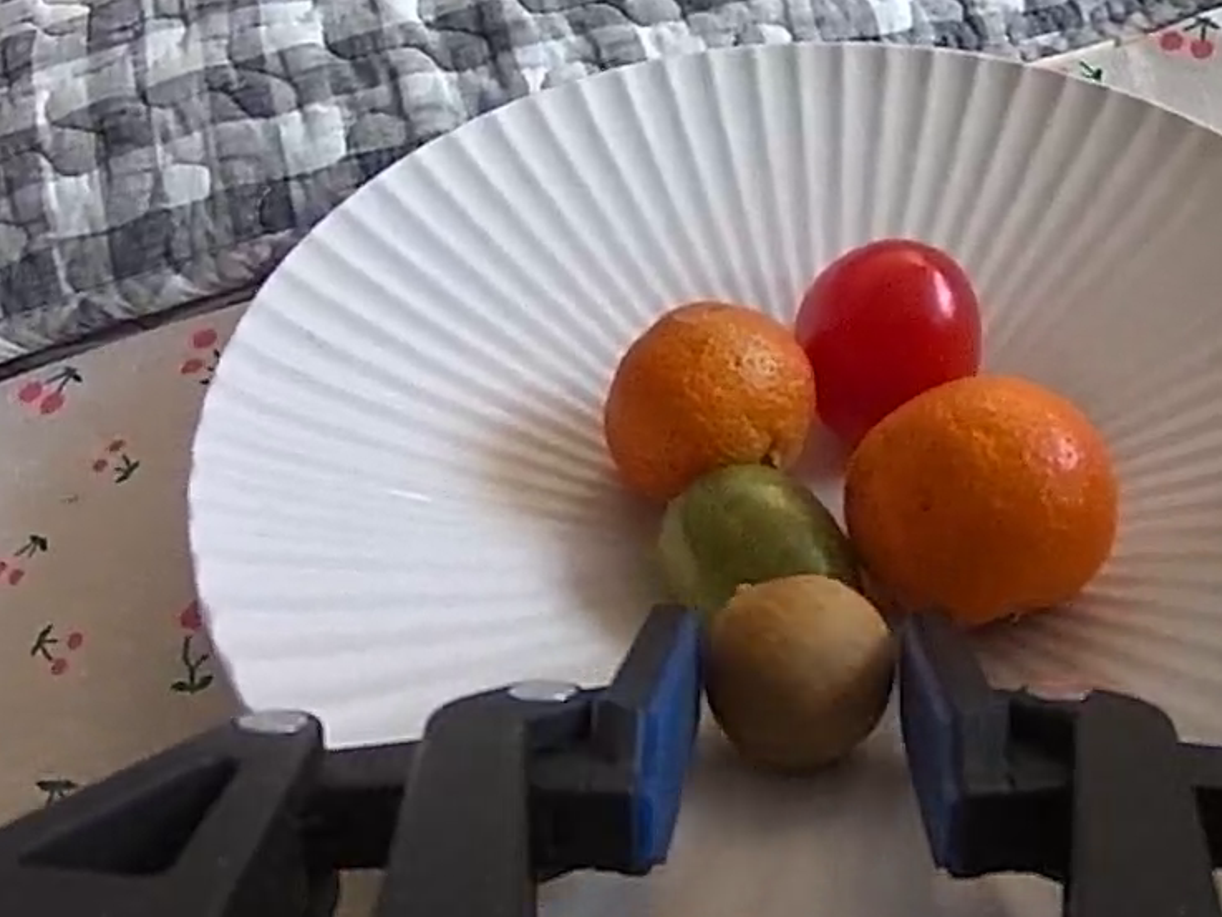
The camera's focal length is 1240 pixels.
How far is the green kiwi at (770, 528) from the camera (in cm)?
19.4
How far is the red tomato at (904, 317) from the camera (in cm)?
21.9
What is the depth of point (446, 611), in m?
0.181
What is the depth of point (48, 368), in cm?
25.8
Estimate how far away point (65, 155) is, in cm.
26.4
